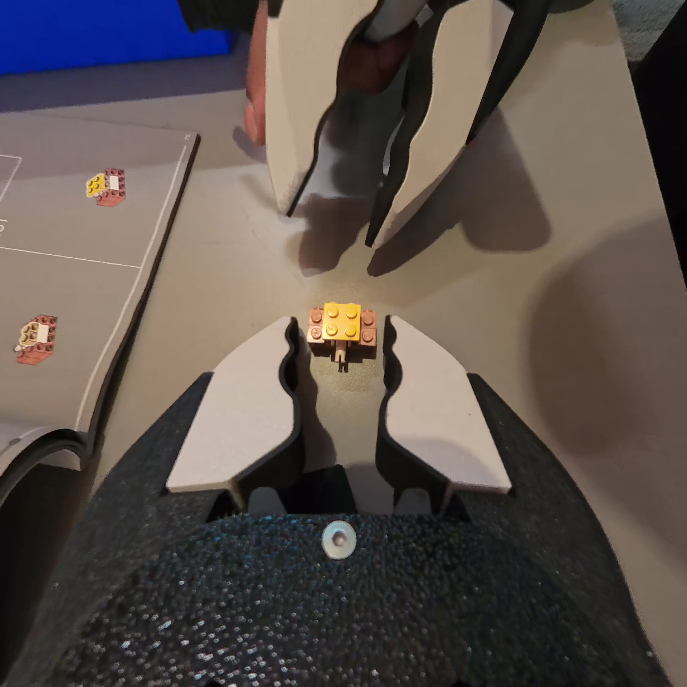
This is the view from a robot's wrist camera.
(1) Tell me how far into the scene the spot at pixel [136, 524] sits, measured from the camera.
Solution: 54 millimetres.
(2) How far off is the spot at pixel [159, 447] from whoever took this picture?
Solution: 68 millimetres.
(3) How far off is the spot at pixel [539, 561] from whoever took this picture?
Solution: 50 millimetres.
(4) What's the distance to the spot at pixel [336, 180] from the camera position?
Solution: 171 millimetres.
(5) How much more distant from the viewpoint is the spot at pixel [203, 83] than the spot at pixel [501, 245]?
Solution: 31 millimetres.
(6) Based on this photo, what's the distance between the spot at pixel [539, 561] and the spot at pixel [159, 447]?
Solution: 81 millimetres.
